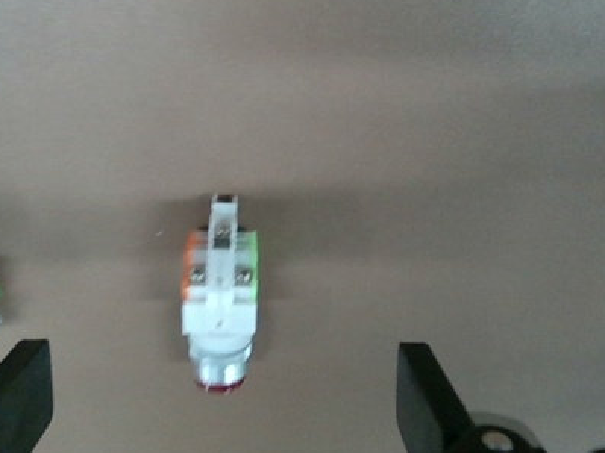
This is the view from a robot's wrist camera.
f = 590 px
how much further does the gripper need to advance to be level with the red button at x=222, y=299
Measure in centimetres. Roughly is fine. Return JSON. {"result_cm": 7}
